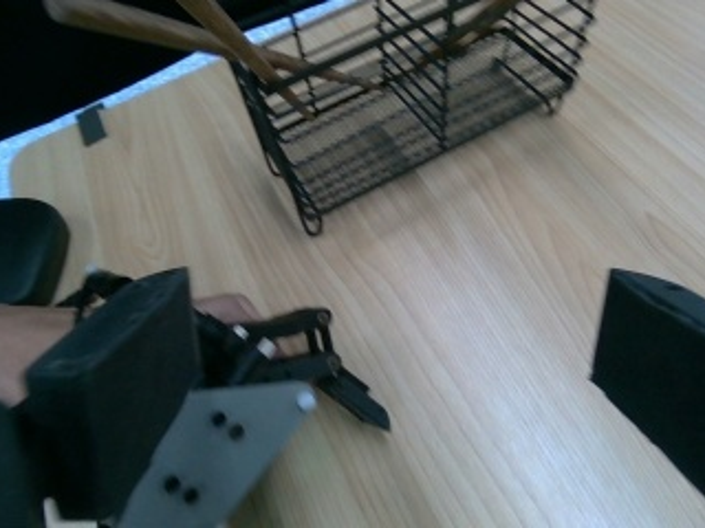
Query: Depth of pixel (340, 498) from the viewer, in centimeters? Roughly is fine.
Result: 24 cm.
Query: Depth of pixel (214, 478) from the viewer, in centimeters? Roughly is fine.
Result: 14 cm.
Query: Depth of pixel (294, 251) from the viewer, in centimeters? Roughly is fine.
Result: 32 cm.
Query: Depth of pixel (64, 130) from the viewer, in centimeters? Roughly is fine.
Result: 42 cm.
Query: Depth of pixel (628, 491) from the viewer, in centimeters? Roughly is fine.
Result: 22 cm.
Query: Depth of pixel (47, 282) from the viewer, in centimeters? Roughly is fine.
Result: 32 cm.
